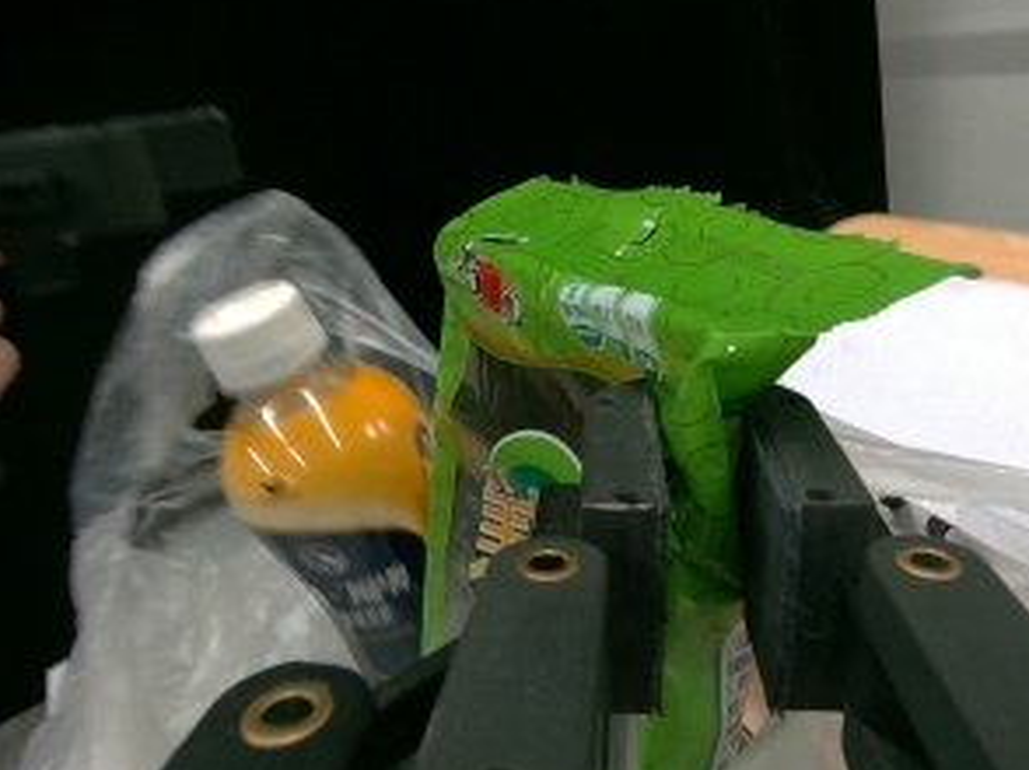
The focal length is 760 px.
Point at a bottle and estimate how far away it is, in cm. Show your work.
Pixel: (323, 456)
Edges: (254, 530), (415, 401)
Size in pixels = sqrt((415 - 254)**2 + (530 - 401)**2) = 206 px
Actual size ~ 5.7 cm
Distance = focal length * actual size / size in pixels = 760 * 5.7 / 206 = 21.0 cm
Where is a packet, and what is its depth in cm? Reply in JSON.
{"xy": [649, 285], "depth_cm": 10.8}
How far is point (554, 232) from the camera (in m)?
0.145
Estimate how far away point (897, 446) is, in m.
0.335
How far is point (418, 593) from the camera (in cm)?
23.8
